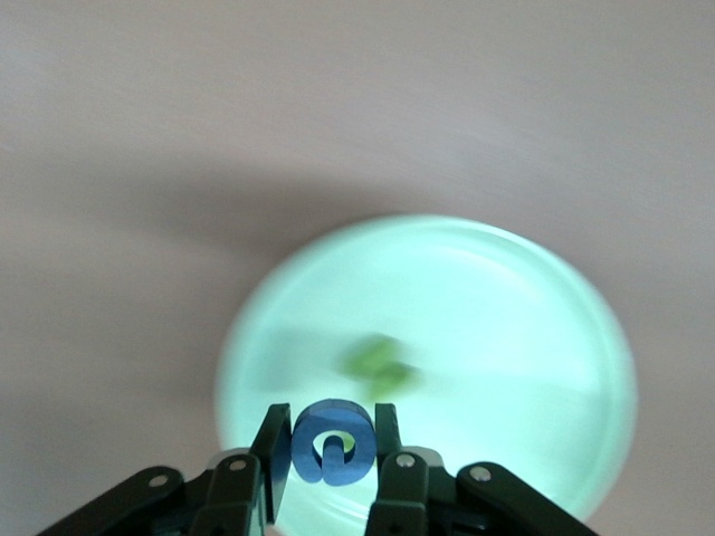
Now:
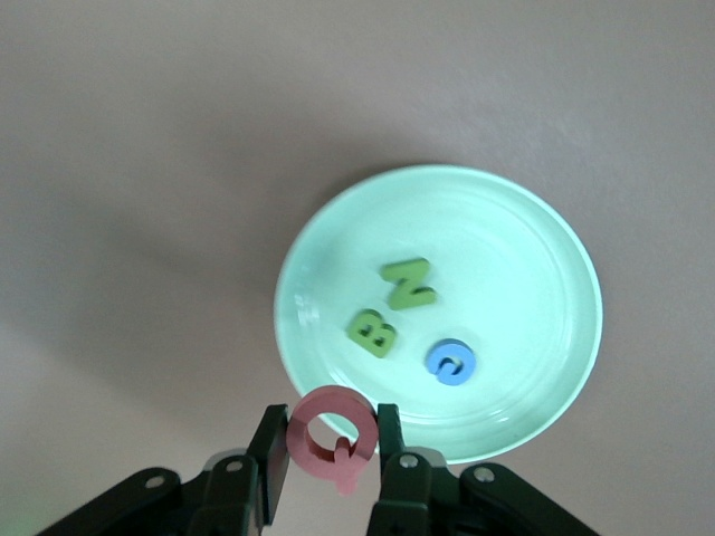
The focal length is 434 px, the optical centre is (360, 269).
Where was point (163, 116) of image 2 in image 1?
[20, 290]
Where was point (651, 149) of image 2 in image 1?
[576, 116]
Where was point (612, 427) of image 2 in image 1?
[674, 436]
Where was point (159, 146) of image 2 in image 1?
[29, 325]
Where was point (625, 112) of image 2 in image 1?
[529, 89]
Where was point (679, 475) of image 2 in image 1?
out of view
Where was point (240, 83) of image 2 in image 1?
[92, 221]
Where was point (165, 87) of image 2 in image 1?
[10, 258]
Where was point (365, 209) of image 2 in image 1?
[287, 307]
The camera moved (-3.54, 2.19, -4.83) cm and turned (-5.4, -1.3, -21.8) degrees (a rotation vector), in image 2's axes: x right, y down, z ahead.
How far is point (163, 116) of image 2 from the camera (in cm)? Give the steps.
Same point in image 1: (20, 290)
Lens distortion: small
With the camera's turn undone = (20, 290) rotated by (5.4, 1.3, 21.8) degrees = (55, 124)
Parallax in x = 55 − 163 = -108 px
Pixels from centre = 55 − 360 = -305 px
Depth = (focal length × move right − pixels from centre × move ahead) ÷ parallax = (434 × (-3.54) − (-305) × (-4.83)) ÷ (-108) = (-1536.36 − 1473.15) ÷ (-108) = -3009.51 ÷ (-108) = 27.9 cm
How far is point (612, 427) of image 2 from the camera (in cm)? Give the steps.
Same point in image 1: (674, 436)
Lens distortion: small
With the camera's turn undone = (674, 436) rotated by (5.4, 1.3, 21.8) degrees = (600, 495)
Parallax in y = 495 − 427 = 68 px
Pixels from centre = 495 − 269 = 226 px
Depth = (focal length × move down − pixels from centre × move ahead) ÷ parallax = (434 × 2.19 − 226 × (-4.83)) ÷ 68 = (950.46 − (-1091.58)) ÷ 68 = 2042.04 ÷ 68 = 30.0 cm
